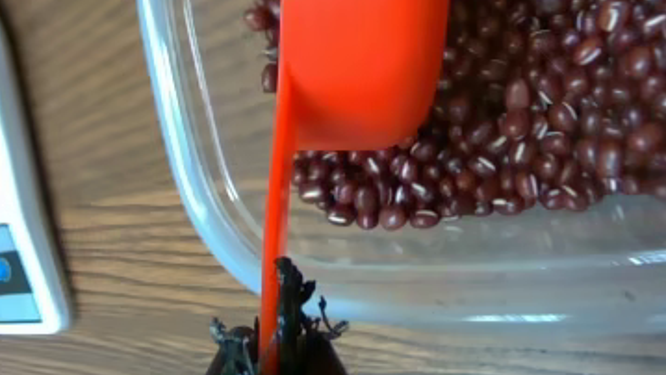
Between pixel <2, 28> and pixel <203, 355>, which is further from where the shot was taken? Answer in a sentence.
Comparing how far pixel <203, 355> and pixel <2, 28> are from the camera, the farther is pixel <2, 28>.

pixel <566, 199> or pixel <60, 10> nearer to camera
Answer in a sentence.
Comparing how far pixel <566, 199> and pixel <60, 10> are from the camera, the nearer is pixel <566, 199>.

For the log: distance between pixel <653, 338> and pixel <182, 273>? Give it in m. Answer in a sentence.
A string stretched from pixel <653, 338> to pixel <182, 273> would measure 0.178 m.

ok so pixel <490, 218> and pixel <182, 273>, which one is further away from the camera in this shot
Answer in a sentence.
Between pixel <490, 218> and pixel <182, 273>, the more distant from the lens is pixel <182, 273>.

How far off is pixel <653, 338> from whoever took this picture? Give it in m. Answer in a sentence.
As far as I can tell, pixel <653, 338> is 0.168 m from the camera.

